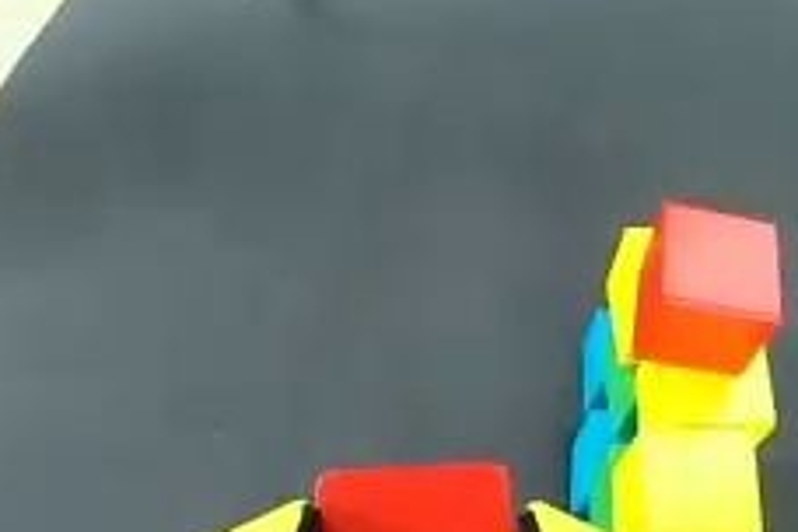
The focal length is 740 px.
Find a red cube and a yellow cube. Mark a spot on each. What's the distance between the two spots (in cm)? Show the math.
Red cube: at (708, 313), depth ~ 16.0 cm
Yellow cube: at (677, 400), depth ~ 17.6 cm
Difference across the image ~ 2.4 cm
Depth difference = 17.6 - 16.0 = 1.6 cm
Total distance = sqrt(difference across the image**2 + depth difference**2) = sqrt(2.4**2 + 1.6**2) = 2.9 cm
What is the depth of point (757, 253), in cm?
16.6
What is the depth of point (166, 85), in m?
0.376
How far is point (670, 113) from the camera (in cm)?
36.5
